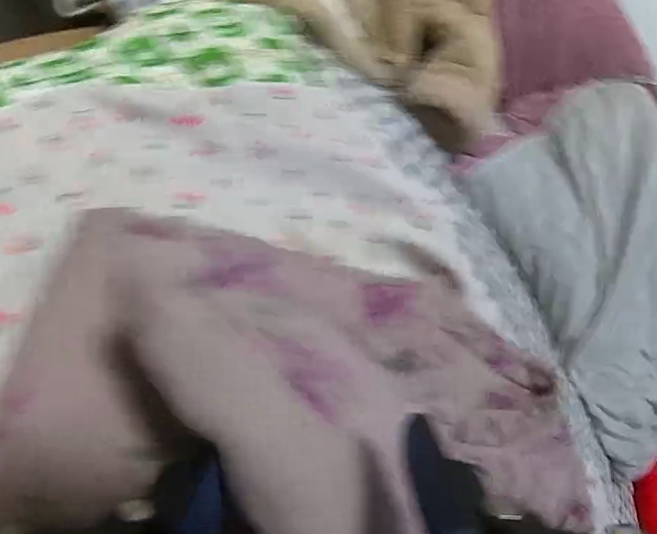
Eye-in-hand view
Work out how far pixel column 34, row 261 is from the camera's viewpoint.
18.6 centimetres.

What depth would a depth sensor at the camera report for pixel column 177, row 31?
32.2 centimetres.

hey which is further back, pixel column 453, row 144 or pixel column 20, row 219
Pixel column 453, row 144.

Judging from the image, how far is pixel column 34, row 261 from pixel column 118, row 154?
9.4 centimetres.

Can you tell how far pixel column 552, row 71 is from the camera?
66.2 centimetres.

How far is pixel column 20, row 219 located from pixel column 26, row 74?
13.0 centimetres.

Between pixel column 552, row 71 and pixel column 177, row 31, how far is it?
64.2 centimetres.

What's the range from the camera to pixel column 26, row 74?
23.3 centimetres.

